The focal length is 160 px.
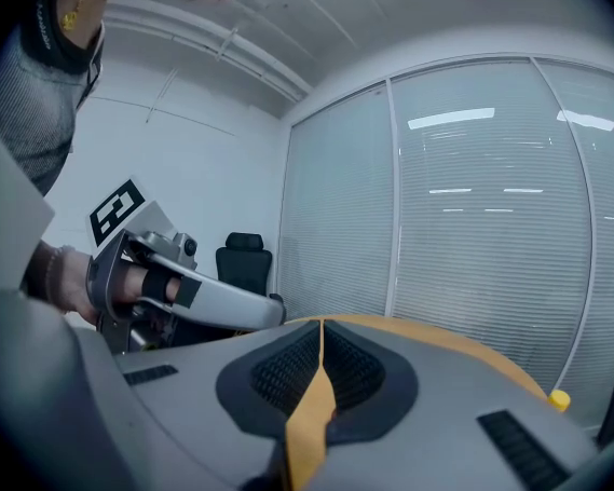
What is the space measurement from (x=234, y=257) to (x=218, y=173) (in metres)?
0.811

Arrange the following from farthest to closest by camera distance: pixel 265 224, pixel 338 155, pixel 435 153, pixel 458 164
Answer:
1. pixel 265 224
2. pixel 338 155
3. pixel 435 153
4. pixel 458 164

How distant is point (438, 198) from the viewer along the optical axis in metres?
0.663

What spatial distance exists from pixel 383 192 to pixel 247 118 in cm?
166.9

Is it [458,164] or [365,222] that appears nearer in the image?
[458,164]

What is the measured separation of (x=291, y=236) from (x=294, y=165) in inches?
27.67

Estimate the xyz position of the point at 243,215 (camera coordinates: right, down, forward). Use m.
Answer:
(-0.638, -0.297, 1.569)

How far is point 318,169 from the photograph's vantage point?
1259 millimetres

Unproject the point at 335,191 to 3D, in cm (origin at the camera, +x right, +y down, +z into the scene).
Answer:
(20.2, -39.5, 113.9)

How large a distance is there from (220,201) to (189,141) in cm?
63.8

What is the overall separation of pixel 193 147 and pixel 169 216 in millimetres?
656

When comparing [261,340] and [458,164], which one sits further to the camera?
[458,164]

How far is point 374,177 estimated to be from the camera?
920mm

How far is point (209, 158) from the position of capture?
4.301 feet

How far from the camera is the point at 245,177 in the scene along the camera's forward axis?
1.544m

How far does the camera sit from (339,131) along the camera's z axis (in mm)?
1117

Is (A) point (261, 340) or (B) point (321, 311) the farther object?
(B) point (321, 311)

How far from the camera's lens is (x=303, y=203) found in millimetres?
1369

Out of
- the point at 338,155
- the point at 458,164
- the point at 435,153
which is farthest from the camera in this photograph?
the point at 338,155

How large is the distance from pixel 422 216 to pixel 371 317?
1.993 ft

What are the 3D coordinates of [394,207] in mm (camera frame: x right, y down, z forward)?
(490, -212, 826)

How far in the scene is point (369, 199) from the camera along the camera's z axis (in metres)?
0.947

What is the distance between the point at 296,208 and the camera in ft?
4.711
